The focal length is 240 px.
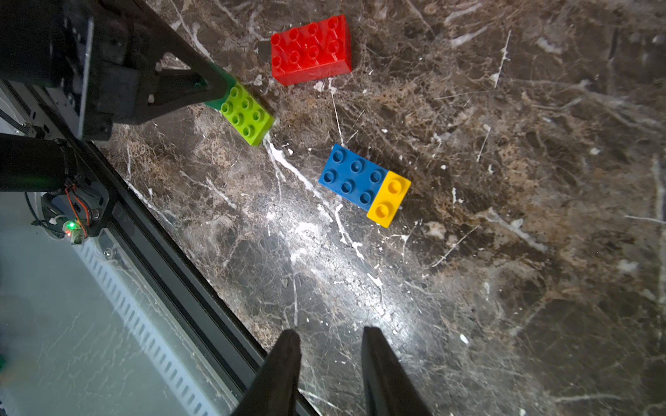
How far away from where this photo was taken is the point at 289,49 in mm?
189

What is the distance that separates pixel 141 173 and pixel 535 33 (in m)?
0.39

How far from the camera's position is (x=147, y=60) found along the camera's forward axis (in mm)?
132

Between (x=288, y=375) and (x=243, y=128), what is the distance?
7.56 inches

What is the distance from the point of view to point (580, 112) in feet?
0.49

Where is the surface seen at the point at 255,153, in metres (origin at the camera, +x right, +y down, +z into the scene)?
(-0.075, -0.049, 0.227)

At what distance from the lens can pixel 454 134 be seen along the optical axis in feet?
0.56

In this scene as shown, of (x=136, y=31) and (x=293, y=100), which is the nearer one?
(x=136, y=31)

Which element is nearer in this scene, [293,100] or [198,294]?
[293,100]

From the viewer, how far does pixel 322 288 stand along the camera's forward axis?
21.2 cm

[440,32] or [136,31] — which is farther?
[440,32]

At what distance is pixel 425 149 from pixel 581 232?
10.9cm

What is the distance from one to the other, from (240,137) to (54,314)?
16.01 inches

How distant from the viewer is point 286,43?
0.19 m

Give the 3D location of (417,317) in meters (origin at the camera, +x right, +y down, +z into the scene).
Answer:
(0.067, 0.081, 0.187)

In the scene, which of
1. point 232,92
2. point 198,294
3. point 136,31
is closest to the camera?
point 136,31

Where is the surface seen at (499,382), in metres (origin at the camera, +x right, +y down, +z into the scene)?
(0.120, 0.117, 0.171)

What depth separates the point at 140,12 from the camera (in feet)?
0.41

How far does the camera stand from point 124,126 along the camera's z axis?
0.936 feet

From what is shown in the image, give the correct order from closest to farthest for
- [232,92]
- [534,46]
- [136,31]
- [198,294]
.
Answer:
1. [136,31]
2. [534,46]
3. [232,92]
4. [198,294]

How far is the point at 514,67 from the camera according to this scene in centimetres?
15.8

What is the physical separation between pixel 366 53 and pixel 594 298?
0.734ft

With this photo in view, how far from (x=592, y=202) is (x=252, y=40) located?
29.0 cm
